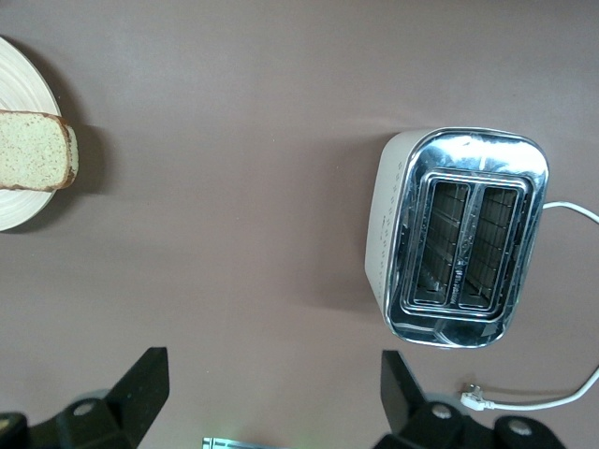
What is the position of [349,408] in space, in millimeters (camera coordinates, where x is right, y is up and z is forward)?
(88, -335, 662)

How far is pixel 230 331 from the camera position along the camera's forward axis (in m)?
0.63

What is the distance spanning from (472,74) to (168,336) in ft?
2.12

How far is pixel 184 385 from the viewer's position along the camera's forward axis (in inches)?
25.93

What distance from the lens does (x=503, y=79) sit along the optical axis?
52.4 cm

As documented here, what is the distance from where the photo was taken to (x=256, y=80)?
0.53 meters

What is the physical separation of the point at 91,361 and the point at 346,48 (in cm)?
68.6

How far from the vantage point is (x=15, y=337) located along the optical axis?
64.3 cm

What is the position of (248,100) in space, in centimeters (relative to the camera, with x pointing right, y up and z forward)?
(-8.0, 18.7, 54.0)

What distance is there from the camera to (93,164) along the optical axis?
56.9 centimetres

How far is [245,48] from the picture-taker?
1.715 feet

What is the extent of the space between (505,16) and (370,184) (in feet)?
0.98

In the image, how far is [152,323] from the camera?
63.0 centimetres

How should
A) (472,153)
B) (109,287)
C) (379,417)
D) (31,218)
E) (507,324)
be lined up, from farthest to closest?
(379,417) > (109,287) > (31,218) > (507,324) > (472,153)

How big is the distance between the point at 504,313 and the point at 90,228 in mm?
616

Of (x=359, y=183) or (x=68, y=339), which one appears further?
(x=68, y=339)

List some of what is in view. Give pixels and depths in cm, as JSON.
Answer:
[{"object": "toaster", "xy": [463, 239], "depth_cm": 40.0}, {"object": "bread", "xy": [35, 149], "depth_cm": 50.8}, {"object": "plate", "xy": [19, 85], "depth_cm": 51.6}]

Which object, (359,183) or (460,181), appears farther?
(359,183)
